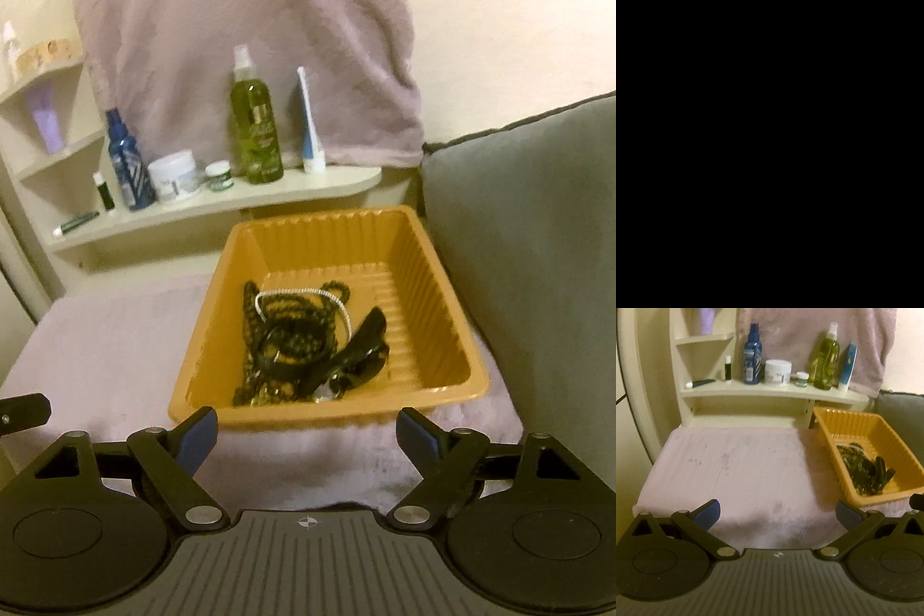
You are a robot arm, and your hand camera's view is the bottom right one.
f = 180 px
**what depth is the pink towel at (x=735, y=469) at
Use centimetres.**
About 32.1 centimetres

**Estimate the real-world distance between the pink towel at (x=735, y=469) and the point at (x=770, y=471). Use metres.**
About 0.064 metres

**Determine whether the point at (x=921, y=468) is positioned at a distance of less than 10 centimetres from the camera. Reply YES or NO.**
NO

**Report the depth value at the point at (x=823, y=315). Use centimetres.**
About 30.3 centimetres

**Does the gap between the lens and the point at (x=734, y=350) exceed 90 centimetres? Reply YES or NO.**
NO

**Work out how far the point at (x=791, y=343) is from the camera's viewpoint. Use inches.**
About 14.1 inches

